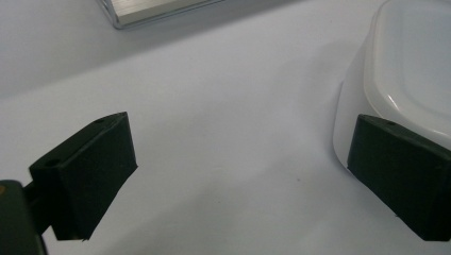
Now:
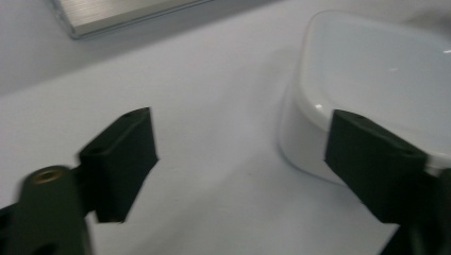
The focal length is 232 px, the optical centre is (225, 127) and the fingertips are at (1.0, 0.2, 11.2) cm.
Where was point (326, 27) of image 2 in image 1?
[398, 16]
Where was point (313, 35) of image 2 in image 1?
[383, 26]
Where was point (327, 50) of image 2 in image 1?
[401, 43]
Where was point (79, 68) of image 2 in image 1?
[121, 58]
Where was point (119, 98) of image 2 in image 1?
[160, 90]
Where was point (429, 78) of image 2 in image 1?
out of view
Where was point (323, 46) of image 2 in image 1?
[397, 38]
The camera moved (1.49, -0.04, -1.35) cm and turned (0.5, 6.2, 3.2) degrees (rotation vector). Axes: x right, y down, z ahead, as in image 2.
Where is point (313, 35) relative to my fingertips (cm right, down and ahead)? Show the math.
Match in image 1: (383, 26)
Lens distortion: small
Without the rotation = (383, 26) rotated by (-0.5, -6.2, -3.2) degrees = (343, 27)
Parallax in x = 343 - 313 = 30 px
Pixels from centre = 343 - 225 = 118 px
Depth = (focal length * move right - pixels from centre * move ahead) / parallax = (232 * 1.49 - 118 * (-1.35)) / 30 = (345.68 - (-159.3)) / 30 = 504.98 / 30 = 16.8 cm
Right of the camera = (x - centre x) * depth / focal length = (313 - 225) * 16.8 / 232 = 6.4 cm
Down from the camera = (y - centre y) * depth / focal length = (35 - 127) * 16.8 / 232 = -6.7 cm
From the fingertips = (right, down, depth) - fingertips = (6.4, -6.7, 16.8) - (1.0, 0.2, 11.2) = (5.4, -6.9, 5.6) cm
Would the fingertips close on that exact spot? no
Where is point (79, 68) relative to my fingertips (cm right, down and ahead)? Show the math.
Match in image 1: (121, 58)
Lens distortion: small
Without the rotation = (121, 58) rotated by (-0.5, -6.2, -3.2) degrees = (86, 63)
Parallax in x = 86 - 79 = 7 px, too small to triangulate
Depth ~ 20.8 cm
Right of the camera ~ -13.3 cm
Down from the camera ~ -5.4 cm
From the fingertips = (right, down, depth) - fingertips = (-13.3, -5.4, 20.8) - (1.0, 0.2, 11.2) = (-14.3, -5.6, 9.6) cm
Would the fingertips close on that exact spot? no
